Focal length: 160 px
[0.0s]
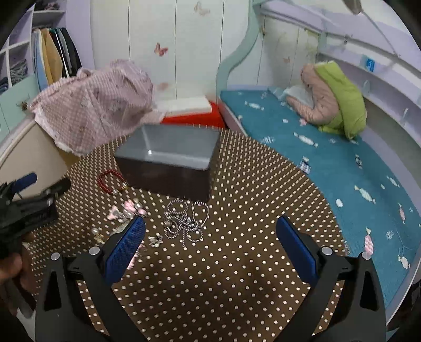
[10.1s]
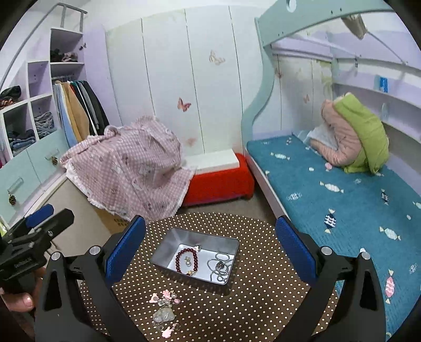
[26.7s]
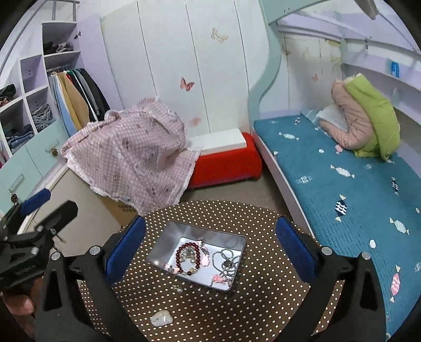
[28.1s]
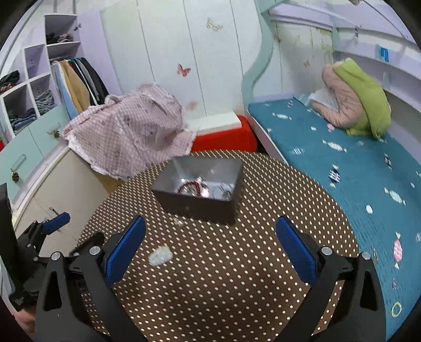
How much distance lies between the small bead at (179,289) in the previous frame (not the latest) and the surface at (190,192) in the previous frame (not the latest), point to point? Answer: 122.5 centimetres
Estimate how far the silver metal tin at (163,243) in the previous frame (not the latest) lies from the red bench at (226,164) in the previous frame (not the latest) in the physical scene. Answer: 104.5 centimetres
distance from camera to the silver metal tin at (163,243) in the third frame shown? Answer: 26.4 centimetres
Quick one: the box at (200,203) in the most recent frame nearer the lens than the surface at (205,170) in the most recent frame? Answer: yes
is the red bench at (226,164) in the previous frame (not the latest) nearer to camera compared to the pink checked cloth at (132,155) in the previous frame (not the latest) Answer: no
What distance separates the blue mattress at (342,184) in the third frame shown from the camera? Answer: 64.3 centimetres
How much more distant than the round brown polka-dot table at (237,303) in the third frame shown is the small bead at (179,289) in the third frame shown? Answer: 3.1 centimetres
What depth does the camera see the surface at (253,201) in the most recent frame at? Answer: 28.4 centimetres
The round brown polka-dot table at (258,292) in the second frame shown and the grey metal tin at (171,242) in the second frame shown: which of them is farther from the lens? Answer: the grey metal tin
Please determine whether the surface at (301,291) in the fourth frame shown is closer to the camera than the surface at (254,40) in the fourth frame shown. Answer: yes
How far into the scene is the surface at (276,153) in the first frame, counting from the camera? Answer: 31.2 centimetres
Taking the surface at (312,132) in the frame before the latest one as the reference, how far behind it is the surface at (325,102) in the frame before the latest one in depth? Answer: 16.6 centimetres
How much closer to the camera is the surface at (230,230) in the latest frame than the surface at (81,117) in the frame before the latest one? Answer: 58.0 centimetres
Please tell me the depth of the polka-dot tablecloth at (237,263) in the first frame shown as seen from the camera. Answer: 16.7 centimetres
